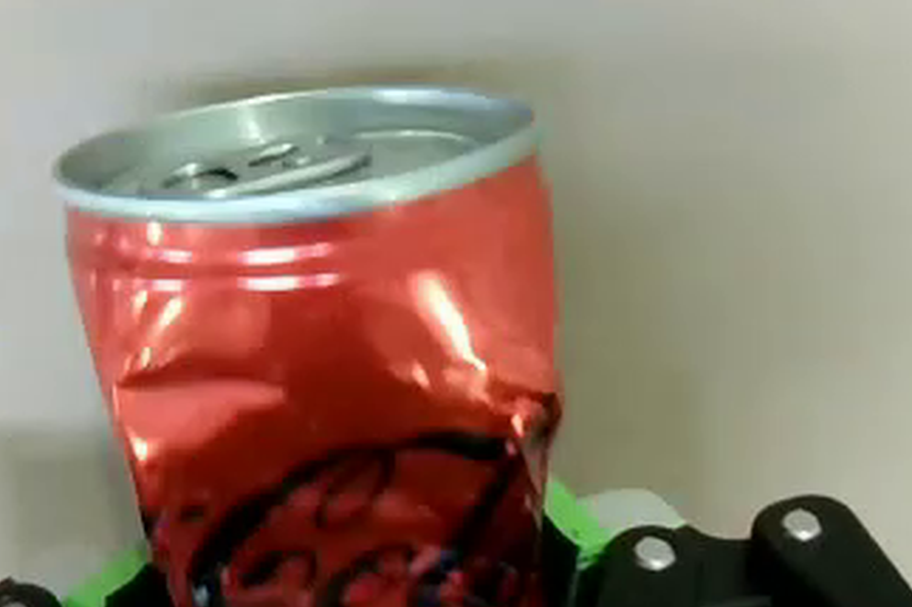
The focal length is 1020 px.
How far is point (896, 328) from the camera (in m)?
0.138
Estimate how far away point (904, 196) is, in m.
0.135
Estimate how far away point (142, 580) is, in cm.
11.6
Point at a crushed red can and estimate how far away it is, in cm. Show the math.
Position in the image: (312, 272)
Edges: (127, 460), (557, 419)
Apparent span = sqrt((557 - 127)^2 + (460 - 419)^2) = 432 px
True span: about 4.8 cm
Depth = focal length * true span / apparent span = 1020 * 4.8 / 432 = 11.3 cm
